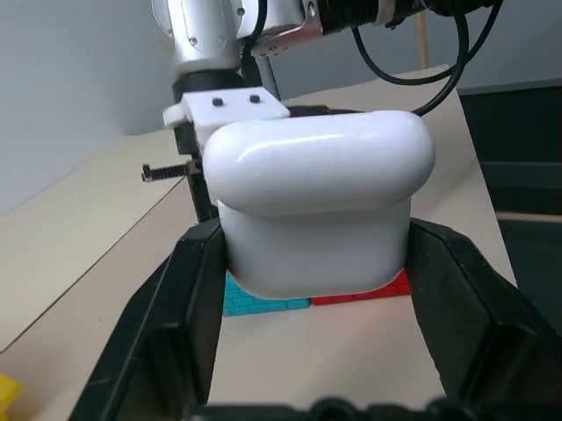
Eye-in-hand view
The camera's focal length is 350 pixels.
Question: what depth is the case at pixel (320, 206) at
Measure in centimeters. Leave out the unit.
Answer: 7.7

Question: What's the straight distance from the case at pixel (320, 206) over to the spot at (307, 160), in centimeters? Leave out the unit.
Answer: 1.1

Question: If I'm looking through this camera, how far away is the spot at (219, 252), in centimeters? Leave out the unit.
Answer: 8.7

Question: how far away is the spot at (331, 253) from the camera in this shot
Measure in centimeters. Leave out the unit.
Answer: 8.8

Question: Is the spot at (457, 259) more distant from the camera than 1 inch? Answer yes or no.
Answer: Yes

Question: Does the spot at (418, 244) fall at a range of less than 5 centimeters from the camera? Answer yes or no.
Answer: No

